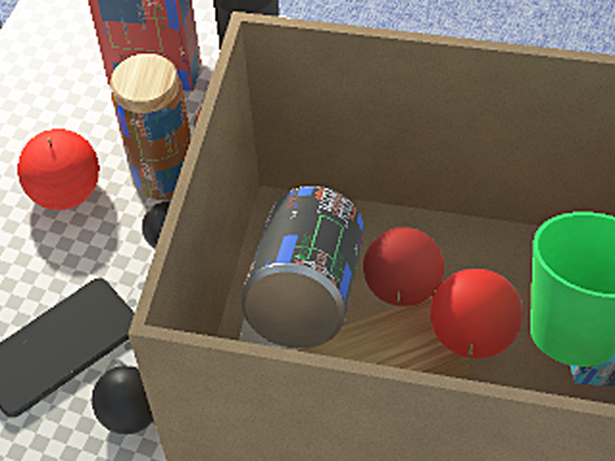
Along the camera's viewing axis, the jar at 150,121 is 1111 mm out.
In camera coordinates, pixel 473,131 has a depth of 1084 mm.
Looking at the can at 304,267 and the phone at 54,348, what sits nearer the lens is the can.
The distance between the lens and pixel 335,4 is 2194 mm.
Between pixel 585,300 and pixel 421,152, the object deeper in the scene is pixel 421,152.
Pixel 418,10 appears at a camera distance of 2178 mm.
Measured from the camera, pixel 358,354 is 1023 mm away.
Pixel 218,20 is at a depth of 1206 mm.
